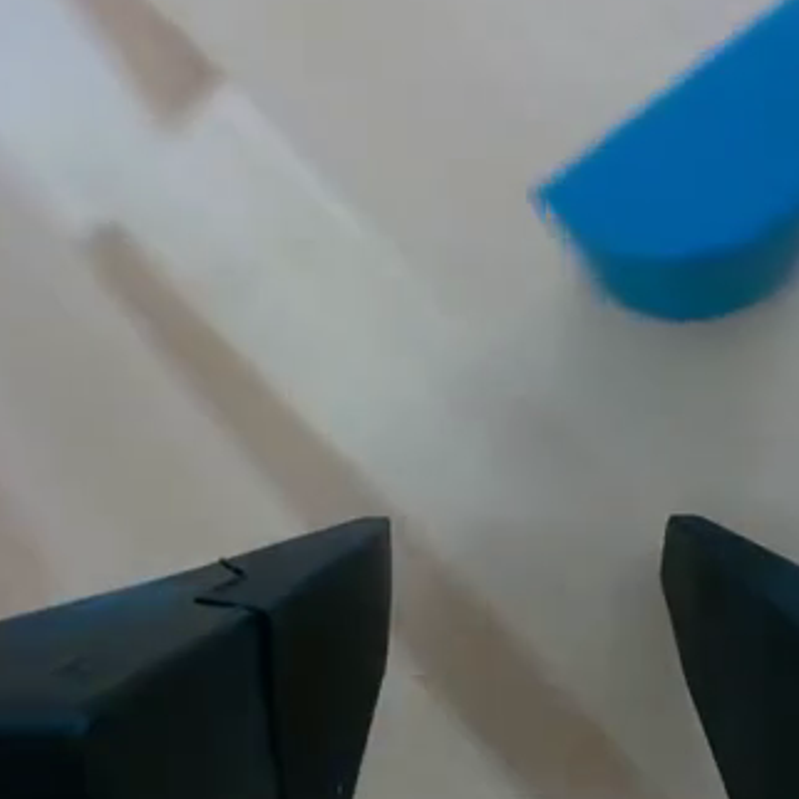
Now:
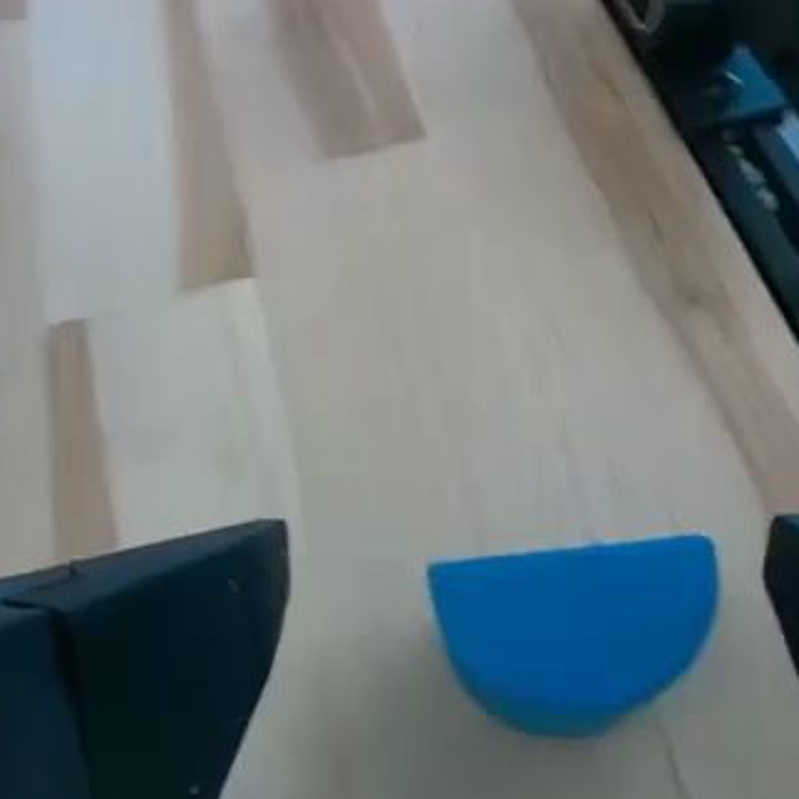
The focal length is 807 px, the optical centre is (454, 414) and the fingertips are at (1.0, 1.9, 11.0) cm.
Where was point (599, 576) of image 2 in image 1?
[714, 95]
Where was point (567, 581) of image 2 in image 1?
[682, 120]
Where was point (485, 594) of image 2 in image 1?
[603, 179]
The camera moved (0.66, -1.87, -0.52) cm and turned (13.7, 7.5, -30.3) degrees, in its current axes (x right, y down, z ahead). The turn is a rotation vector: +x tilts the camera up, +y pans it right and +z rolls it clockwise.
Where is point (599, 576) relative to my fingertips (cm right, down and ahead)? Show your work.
In image 1: (714, 95)
Lens distortion: small
Corrected for the turn = (714, 95) rotated by (-13.7, -7.5, 30.3) degrees = (664, 434)
Disparity in y = 434 − 576 = -142 px
Pixels from centre = 434 − 414 = 20 px
Depth = (focal length × move down − pixels from centre × move ahead) ÷ disparity = (807 × (-1.87) − 20 × (-0.52)) ÷ (-142) = (-1509.09 − (-10.4)) ÷ (-142) = -1498.69 ÷ (-142) = 10.6 cm
Right of the camera = (x − centre x) × depth ÷ focal length = (599 − 454) × 10.6 ÷ 807 = 1.9 cm
Down from the camera = (y − centre y) × depth ÷ focal length = (576 − 414) × 10.6 ÷ 807 = 2.1 cm
From the fingertips = (right, down, depth) − fingertips = (1.9, 2.1, 10.6) − (1.0, 1.9, 11.0) = (0.9, 0.2, -0.4) cm
Would closing now pinch that exact spot? yes
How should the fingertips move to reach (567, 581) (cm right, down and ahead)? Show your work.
In image 1: (682, 120)
Lens distortion: small
Corrected for the turn = (682, 120) rotated by (-13.7, -7.5, 30.3) degrees = (629, 438)
Disparity in y = 438 − 581 = -143 px
Pixels from centre = 438 − 414 = 24 px
Depth = (focal length × move down − pixels from centre × move ahead) ÷ disparity = (807 × (-1.87) − 24 × (-0.52)) ÷ (-143) = (-1509.09 − (-12.48)) ÷ (-143) = -1496.61 ÷ (-143) = 10.5 cm
Right of the camera = (x − centre x) × depth ÷ focal length = (567 − 454) × 10.5 ÷ 807 = 1.5 cm
Down from the camera = (y − centre y) × depth ÷ focal length = (581 − 414) × 10.5 ÷ 807 = 2.2 cm
From the fingertips = (right, down, depth) − fingertips = (1.5, 2.2, 10.5) − (1.0, 1.9, 11.0) = (0.5, 0.3, -0.5) cm
Would closing now pinch that exact spot? yes
